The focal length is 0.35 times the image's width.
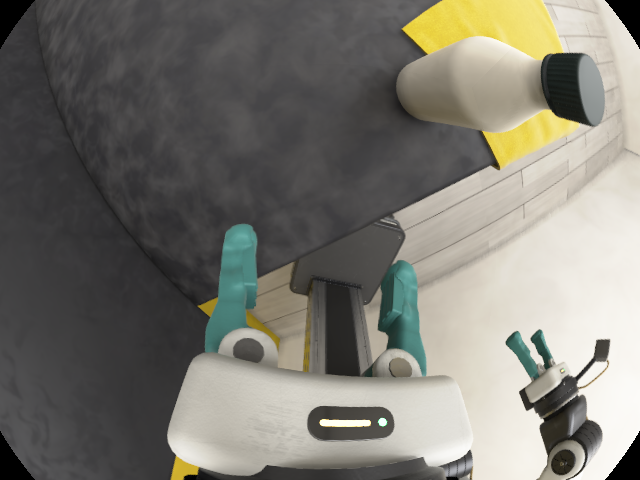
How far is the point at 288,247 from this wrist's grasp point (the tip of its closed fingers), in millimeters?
173

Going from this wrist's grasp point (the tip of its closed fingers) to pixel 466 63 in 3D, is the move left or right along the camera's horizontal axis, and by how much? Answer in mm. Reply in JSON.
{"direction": "right", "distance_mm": 79}

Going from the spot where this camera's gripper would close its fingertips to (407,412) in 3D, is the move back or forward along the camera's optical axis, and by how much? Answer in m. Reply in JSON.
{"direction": "back", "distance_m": 0.084}

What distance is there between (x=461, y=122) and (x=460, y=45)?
5.5 centimetres

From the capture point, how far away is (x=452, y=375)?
797 millimetres

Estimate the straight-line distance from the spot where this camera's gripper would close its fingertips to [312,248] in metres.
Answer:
0.17

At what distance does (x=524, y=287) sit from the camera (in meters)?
0.86

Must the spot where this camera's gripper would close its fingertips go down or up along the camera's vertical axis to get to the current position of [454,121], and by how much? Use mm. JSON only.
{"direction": "up", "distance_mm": 96}

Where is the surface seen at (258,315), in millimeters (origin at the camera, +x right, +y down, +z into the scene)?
(-434, 532, 1483)

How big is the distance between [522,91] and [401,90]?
135 mm

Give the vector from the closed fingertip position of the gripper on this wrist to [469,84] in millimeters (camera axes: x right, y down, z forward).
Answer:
(81, -96, -39)

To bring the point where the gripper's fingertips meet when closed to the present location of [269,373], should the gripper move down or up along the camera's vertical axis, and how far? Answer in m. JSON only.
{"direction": "down", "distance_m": 0.018}

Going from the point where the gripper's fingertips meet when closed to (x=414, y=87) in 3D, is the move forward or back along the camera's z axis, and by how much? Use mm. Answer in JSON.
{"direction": "forward", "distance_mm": 21}

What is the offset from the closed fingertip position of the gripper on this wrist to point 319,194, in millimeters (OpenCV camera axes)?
(-2, -62, 129)

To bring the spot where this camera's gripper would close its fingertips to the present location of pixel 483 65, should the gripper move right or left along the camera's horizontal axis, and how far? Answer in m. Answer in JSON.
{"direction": "right", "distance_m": 0.084}

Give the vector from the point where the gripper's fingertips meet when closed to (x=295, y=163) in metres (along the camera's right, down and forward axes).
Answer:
(-0.028, -0.093, 0.111)

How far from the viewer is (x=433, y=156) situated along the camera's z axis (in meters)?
0.22

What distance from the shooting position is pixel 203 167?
0.764ft

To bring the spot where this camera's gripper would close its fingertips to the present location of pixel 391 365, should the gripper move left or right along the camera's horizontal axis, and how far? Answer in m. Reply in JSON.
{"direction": "right", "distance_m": 0.022}

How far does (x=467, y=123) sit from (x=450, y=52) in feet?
0.16
